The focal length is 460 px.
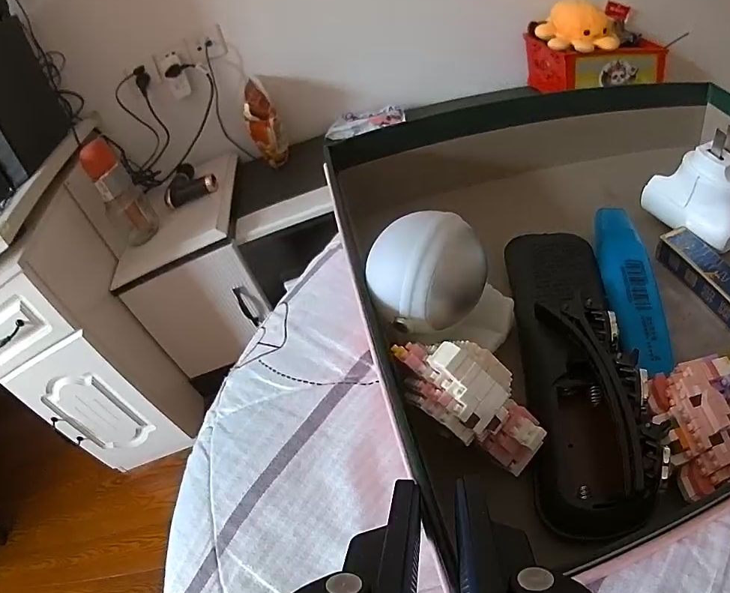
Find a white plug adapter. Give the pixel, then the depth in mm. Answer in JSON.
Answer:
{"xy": [698, 193], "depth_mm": 187}

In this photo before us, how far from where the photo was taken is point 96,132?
0.98 meters

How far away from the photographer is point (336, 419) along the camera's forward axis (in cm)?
19.2

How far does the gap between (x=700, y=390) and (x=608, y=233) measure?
3.96 inches

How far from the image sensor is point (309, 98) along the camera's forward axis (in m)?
1.10

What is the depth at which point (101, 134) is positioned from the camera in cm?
101.1

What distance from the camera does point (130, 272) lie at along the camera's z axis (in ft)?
2.99

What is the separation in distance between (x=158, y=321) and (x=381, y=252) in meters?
0.96

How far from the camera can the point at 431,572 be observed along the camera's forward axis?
0.14m

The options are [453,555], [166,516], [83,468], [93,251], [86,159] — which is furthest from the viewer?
[83,468]

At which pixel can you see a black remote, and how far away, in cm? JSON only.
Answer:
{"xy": [571, 392], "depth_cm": 15.3}

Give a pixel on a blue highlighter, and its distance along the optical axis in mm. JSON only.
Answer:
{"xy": [635, 298], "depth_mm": 177}

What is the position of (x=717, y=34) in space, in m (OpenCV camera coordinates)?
(1.099, -0.961, 1.026)

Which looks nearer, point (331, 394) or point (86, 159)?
point (331, 394)

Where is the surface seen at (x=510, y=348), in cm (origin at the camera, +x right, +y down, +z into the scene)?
(6.0, 2.1, 18.4)

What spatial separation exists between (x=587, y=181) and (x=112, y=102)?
113.8 centimetres

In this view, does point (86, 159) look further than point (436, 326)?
Yes

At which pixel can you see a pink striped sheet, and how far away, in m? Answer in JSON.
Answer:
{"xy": [294, 482], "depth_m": 0.176}

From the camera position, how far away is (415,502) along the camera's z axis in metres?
0.10

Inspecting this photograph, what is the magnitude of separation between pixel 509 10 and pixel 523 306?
1.15 meters

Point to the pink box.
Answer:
(414, 437)

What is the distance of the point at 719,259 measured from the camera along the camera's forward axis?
17.8cm
